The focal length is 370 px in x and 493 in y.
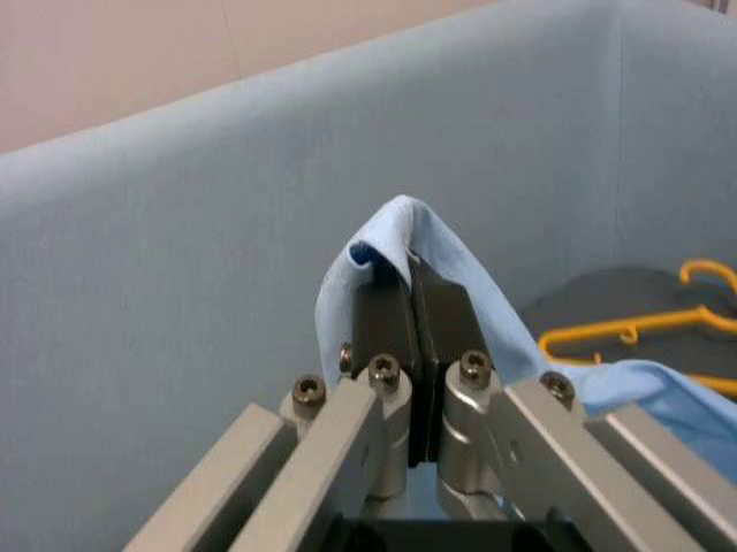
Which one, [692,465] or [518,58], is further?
[518,58]

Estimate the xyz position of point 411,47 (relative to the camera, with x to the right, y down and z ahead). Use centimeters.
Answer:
(6.0, -22.6, 48.5)

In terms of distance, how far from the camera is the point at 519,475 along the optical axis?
0.078m

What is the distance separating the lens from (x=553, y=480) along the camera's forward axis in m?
0.069

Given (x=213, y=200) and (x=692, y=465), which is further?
(x=213, y=200)

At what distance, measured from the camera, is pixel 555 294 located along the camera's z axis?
0.632m

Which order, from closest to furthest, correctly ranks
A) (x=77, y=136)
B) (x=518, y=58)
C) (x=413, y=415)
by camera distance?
(x=413, y=415)
(x=77, y=136)
(x=518, y=58)

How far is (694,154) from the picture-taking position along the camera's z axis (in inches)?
21.45

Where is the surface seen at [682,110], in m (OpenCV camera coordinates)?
(0.467, -0.185, 0.545)

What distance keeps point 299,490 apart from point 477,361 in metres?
0.054

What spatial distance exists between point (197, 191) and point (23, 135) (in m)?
0.251

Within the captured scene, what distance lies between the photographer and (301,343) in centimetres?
51.5

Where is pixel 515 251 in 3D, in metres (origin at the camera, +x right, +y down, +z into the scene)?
(0.249, -0.034, 0.618)

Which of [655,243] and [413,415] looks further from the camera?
[655,243]

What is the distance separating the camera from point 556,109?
1.910ft

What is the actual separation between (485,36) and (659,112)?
0.975 feet

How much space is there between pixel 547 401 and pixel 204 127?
1.386ft

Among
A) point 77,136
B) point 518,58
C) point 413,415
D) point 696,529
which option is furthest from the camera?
point 518,58

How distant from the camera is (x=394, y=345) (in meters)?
0.106

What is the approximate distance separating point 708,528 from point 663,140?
2.236 feet

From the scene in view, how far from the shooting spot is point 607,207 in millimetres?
663

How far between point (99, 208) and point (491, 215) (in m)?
0.513

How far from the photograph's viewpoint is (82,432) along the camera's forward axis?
0.437 meters
